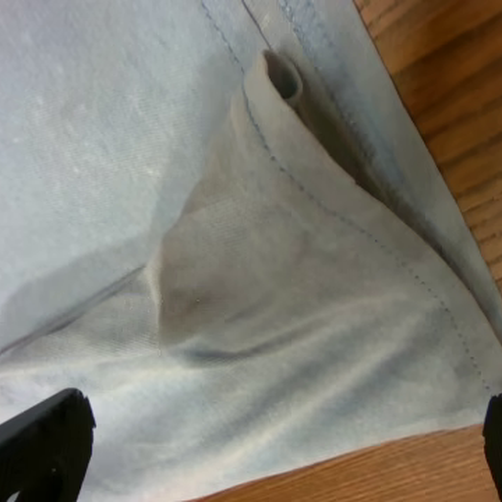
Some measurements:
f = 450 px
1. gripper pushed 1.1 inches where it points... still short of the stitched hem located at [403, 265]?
Yes.
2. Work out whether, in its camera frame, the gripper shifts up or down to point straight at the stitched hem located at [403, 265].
Up.
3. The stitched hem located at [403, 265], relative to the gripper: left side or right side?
Right.
